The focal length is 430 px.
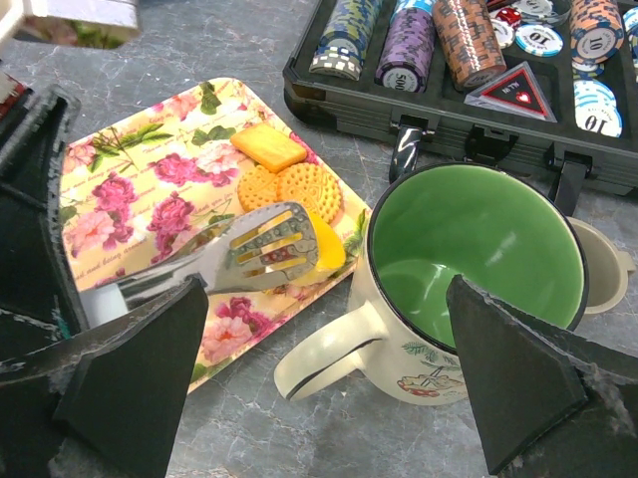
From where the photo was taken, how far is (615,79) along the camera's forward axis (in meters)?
0.349

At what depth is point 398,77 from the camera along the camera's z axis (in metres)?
0.328

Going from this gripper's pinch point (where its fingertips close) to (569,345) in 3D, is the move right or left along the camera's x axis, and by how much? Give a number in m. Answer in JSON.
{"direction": "right", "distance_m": 0.048}

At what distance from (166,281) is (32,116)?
0.330 ft

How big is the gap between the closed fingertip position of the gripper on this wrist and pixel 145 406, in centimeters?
6.8

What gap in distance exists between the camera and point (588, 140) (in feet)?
0.995

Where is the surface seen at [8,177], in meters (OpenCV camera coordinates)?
(-0.102, -0.020, 0.144)

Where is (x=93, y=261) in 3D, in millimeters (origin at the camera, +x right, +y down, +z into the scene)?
(-153, 15, 296)

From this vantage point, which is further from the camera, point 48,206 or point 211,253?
point 211,253

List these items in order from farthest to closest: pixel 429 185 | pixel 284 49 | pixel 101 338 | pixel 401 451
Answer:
pixel 284 49
pixel 401 451
pixel 429 185
pixel 101 338

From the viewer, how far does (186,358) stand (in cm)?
13.0

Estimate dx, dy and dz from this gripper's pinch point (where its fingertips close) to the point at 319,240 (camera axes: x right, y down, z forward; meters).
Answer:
(-0.002, -0.016, 0.117)

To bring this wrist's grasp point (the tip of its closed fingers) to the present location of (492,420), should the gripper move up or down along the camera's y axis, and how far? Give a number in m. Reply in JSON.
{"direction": "down", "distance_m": 0.030}

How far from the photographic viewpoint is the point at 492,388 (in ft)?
0.355

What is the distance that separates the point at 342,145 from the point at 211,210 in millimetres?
121

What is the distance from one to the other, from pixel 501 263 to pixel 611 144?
0.145 metres

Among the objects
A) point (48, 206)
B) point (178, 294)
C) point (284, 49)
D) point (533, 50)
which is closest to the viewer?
point (178, 294)

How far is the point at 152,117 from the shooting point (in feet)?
1.164

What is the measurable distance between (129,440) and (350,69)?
29.4cm

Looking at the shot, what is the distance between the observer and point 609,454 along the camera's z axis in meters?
0.063

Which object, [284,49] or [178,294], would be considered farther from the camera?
[284,49]

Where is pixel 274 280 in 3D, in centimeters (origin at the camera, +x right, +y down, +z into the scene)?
(-2.5, 2.3, 24.5)

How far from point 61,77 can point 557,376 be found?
17.74 inches

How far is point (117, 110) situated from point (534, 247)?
34.4 centimetres

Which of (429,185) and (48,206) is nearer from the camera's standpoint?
(48,206)

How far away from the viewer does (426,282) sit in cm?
29.1

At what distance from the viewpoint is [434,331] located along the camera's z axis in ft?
0.919
